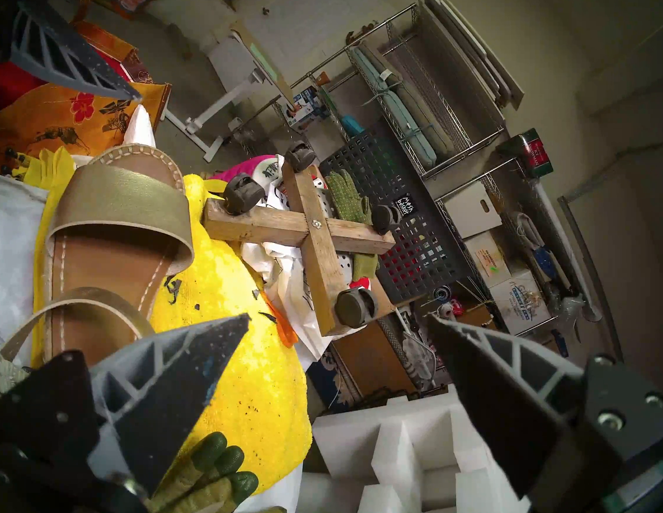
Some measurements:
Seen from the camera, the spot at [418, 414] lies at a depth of 0.98 m.
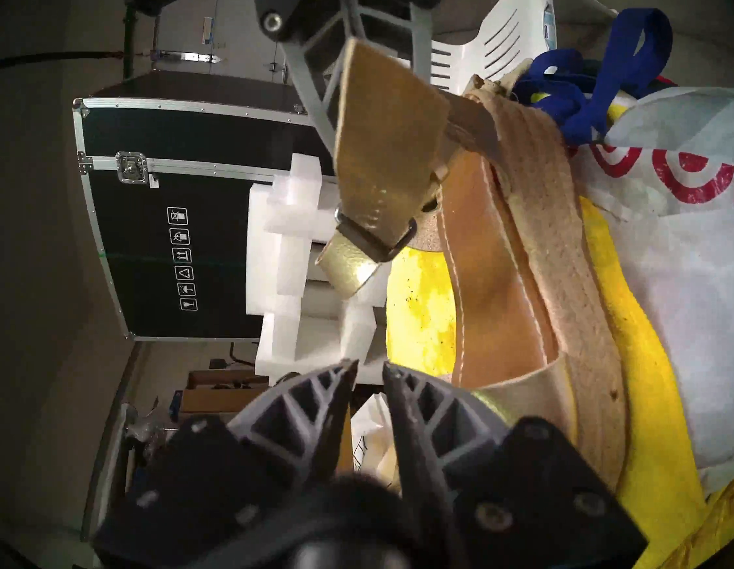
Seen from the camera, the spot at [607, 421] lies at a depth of 0.10 m.
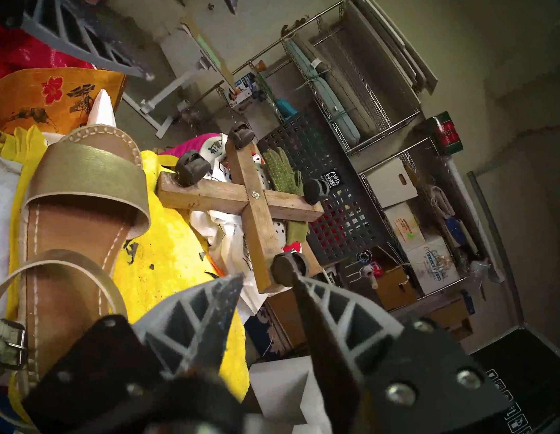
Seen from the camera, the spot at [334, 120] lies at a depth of 2.06 m.
